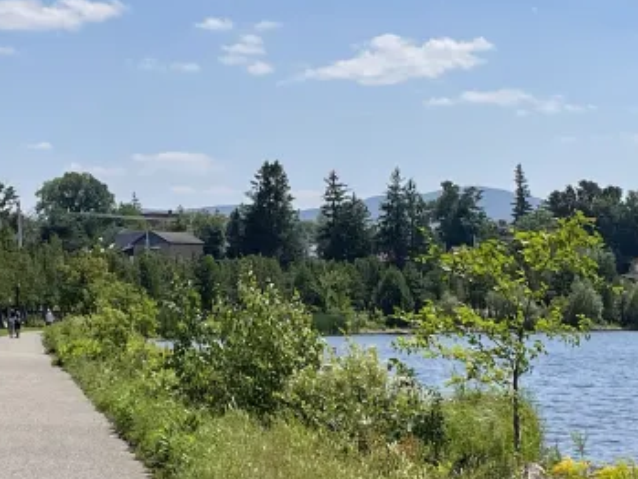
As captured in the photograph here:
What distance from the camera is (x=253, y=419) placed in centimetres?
1570

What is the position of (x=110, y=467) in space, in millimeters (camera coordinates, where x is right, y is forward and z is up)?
(-2156, 14098, -2358)

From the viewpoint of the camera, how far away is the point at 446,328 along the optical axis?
54.1ft

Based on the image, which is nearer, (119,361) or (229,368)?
(229,368)

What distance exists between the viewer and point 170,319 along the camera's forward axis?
23714 millimetres

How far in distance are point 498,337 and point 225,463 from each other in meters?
6.19

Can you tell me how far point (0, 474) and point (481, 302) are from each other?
754 cm

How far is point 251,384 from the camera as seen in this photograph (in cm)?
1750

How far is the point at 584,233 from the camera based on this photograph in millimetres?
16608

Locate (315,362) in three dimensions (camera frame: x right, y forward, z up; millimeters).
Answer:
(-51, 17738, -1591)

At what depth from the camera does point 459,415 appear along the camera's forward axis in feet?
59.1

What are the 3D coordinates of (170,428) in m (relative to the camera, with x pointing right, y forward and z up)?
(-1.64, 15.13, -2.10)

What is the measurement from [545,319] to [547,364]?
38195 millimetres

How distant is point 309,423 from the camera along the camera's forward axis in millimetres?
16298

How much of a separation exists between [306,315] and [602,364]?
41.9m

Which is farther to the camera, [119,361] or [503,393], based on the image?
[119,361]

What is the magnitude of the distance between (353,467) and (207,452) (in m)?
1.87

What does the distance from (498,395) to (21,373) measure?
17.2 metres

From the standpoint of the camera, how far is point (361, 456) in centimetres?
1302

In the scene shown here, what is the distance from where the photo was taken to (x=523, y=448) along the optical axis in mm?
18644
